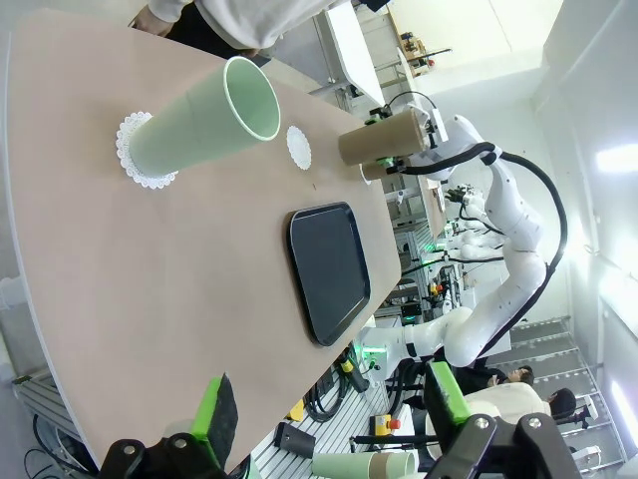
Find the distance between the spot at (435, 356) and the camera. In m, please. 1.135 m
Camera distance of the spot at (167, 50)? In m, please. 0.430 m
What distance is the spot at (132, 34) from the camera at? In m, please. 0.371 m
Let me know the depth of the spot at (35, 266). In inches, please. 9.6 in
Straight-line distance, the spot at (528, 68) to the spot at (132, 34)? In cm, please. 436.7 cm
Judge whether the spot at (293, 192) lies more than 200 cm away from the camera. no
